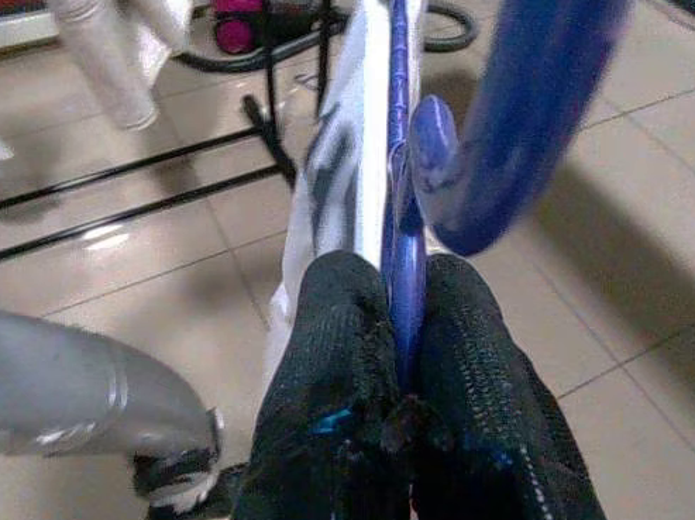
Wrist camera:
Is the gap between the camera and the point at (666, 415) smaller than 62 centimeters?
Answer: no
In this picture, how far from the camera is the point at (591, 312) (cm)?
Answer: 112.8 centimeters
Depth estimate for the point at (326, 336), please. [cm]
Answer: 6.9 centimeters
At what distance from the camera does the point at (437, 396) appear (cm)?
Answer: 6.6 centimeters
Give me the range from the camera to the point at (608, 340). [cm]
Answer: 109.1 centimeters
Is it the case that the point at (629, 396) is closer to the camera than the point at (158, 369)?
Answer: no
